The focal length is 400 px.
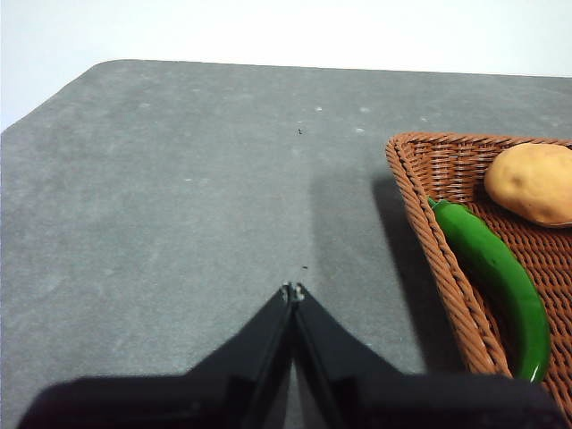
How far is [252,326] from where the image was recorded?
99 mm

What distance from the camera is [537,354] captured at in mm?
220

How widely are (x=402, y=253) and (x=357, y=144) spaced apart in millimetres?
195

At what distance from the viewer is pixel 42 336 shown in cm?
24.7

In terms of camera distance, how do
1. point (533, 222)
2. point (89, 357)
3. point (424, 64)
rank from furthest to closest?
point (424, 64), point (533, 222), point (89, 357)

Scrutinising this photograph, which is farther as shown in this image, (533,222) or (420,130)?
(420,130)

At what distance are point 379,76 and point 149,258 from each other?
0.55 metres

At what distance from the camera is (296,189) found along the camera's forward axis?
39.5cm

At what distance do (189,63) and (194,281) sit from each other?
53.1 cm

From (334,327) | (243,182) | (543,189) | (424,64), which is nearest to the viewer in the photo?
(334,327)

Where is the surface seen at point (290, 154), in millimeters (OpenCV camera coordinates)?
(-2, -68, 453)

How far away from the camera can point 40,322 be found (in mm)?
255

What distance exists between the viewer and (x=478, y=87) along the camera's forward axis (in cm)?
67.7

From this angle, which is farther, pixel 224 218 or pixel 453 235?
pixel 224 218

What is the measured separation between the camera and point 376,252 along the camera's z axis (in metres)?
0.32

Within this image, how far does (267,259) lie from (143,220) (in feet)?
0.38

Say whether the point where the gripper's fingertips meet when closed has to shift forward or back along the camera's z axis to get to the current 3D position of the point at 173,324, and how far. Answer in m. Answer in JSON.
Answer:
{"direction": "forward", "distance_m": 0.126}

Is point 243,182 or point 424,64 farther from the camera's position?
point 424,64

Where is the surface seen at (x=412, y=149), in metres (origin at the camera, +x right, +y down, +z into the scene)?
(0.104, -0.057, 0.354)

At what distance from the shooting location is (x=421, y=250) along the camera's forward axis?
328mm

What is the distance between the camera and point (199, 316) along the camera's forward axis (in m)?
0.27

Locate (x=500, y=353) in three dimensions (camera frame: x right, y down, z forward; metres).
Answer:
(0.097, 0.065, 0.191)

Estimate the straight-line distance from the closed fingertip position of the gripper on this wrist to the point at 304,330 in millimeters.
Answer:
34

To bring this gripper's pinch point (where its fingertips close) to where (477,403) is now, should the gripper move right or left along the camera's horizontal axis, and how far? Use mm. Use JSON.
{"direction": "right", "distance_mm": 24}

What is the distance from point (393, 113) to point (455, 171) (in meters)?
0.22

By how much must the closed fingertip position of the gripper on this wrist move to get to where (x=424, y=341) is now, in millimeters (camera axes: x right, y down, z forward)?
(84, 53, 125)

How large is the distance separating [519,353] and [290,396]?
0.13 m
